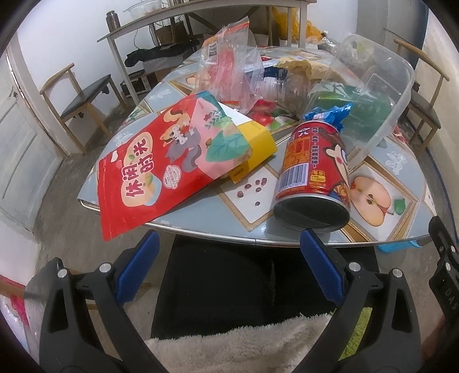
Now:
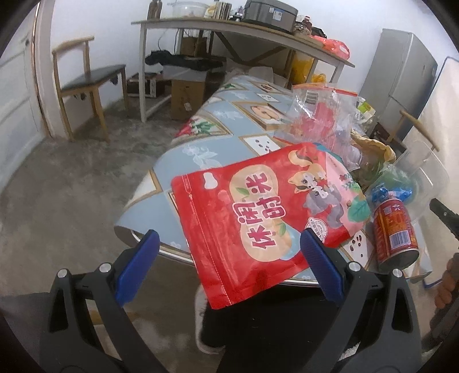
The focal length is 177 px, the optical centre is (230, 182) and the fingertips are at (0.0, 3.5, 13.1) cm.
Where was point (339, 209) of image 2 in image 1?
[196, 150]
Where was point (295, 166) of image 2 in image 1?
[168, 123]
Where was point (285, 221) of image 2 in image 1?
[153, 173]
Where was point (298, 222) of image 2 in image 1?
[160, 171]
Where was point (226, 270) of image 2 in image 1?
[111, 214]
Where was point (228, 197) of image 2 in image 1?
[121, 164]
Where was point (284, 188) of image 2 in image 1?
[156, 145]
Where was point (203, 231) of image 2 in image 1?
[105, 191]
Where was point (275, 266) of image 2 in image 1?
[139, 210]
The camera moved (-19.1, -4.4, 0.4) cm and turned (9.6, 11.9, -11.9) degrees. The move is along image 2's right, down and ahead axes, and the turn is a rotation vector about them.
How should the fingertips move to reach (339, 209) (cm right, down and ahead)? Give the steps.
In image 1: (196, 150)
Lens distortion: too large to triangulate
Depth by eye ≈ 17.2 cm
Right of the camera ≈ 12.4 cm
Down from the camera ≈ 3.0 cm
From the fingertips = (right, down, depth) - fingertips = (12.4, 3.0, 17.2) - (0.0, 3.5, 13.1) = (12.4, -0.5, 4.1) cm
Between the fingers? no
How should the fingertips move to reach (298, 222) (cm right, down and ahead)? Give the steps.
In image 1: (160, 171)
Lens distortion: small
Without the rotation = (160, 171) rotated by (-9.6, -11.9, 11.9) degrees = (115, 181)
Disparity in x = 115 - 298 = -183 px
Pixels from centre = 115 - 230 = -115 px
Depth = (focal length × move right - pixels from centre × move ahead) / disparity = (177 × (-19.1) - (-115) × 0.4) / (-183) = (-3380.7 - (-46)) / (-183) = -3334.7 / (-183) = 18.2 cm
Right of the camera ≈ 7.5 cm
Down from the camera ≈ 4.4 cm
From the fingertips = (right, down, depth) - fingertips = (7.5, 4.4, 18.2) - (0.0, 3.5, 13.1) = (7.5, 0.9, 5.1) cm
Between the fingers? no
